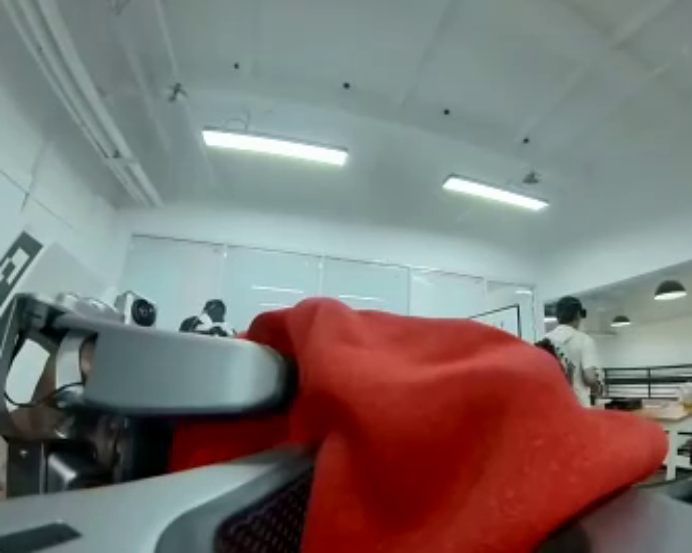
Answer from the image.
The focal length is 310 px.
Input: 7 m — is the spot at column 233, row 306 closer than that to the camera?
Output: Yep.
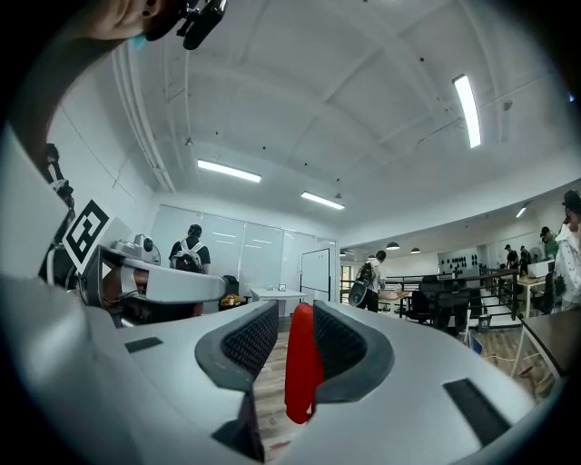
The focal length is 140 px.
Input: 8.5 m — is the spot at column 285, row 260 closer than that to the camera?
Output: Yep.
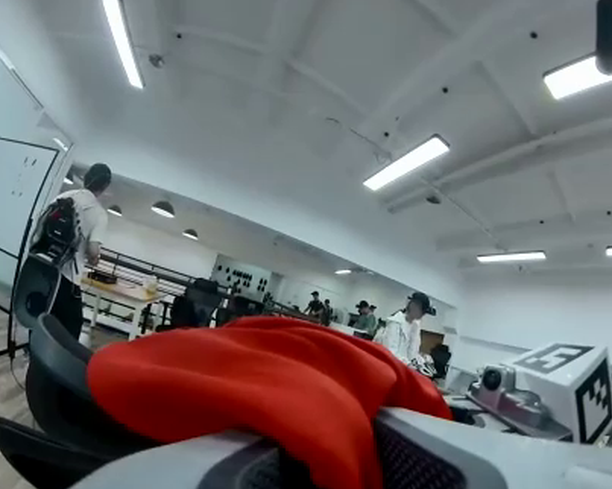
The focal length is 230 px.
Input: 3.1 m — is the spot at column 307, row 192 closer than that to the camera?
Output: Nope.
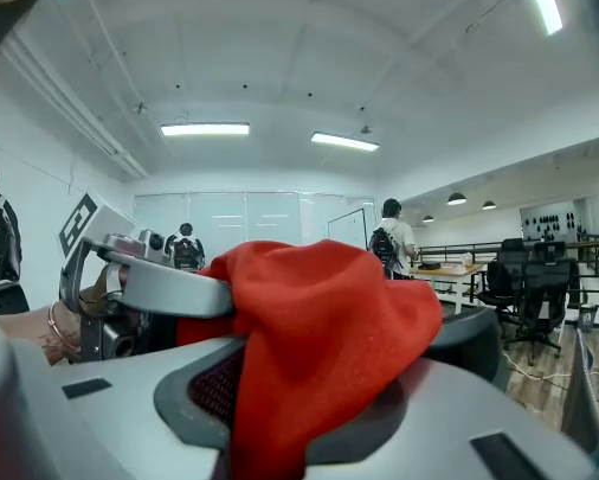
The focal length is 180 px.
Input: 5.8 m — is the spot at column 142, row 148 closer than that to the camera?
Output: Yep.
